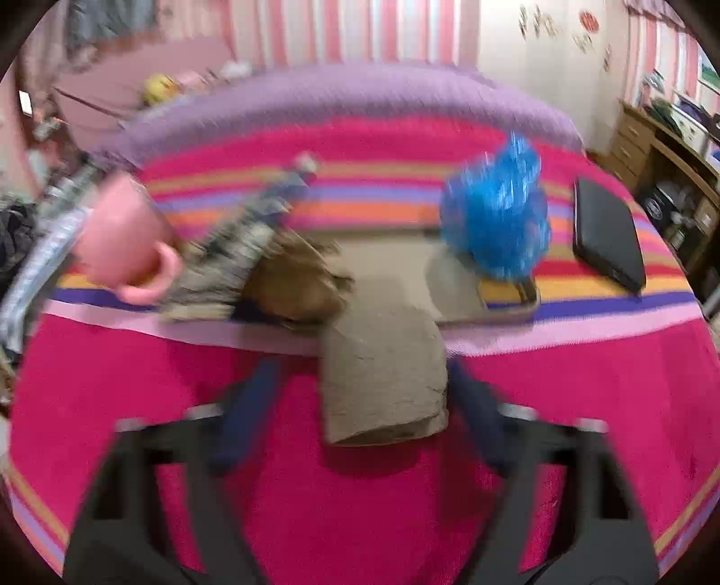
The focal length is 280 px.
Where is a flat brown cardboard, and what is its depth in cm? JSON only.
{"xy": [385, 383], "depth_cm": 9.9}
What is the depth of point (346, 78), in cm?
88.0
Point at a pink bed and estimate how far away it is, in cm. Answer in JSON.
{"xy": [179, 405], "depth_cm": 11.0}
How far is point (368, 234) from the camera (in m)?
0.18
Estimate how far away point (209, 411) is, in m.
0.07
